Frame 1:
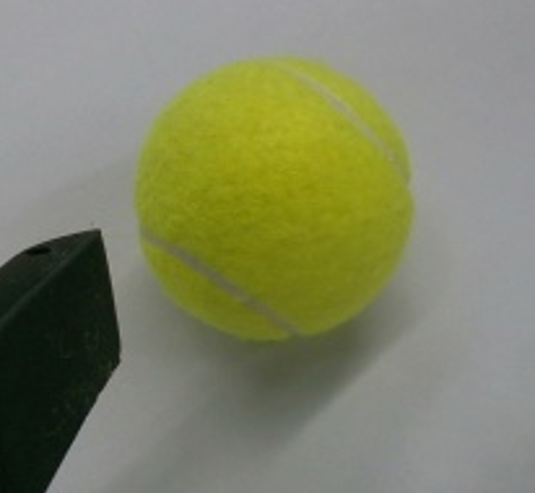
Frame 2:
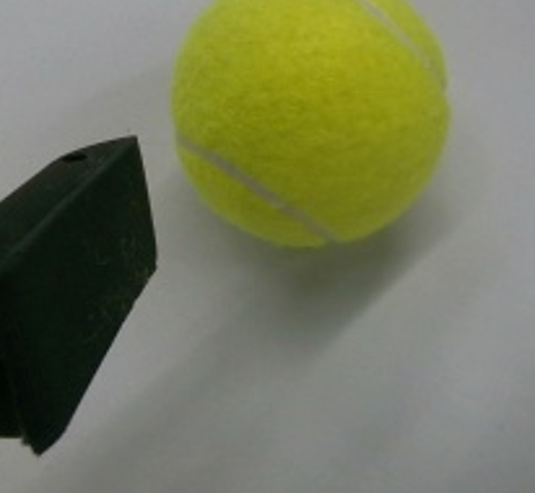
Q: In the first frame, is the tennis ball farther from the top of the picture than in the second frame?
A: Yes
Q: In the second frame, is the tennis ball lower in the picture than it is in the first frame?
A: No
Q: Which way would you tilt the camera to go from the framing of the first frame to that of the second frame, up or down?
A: Down
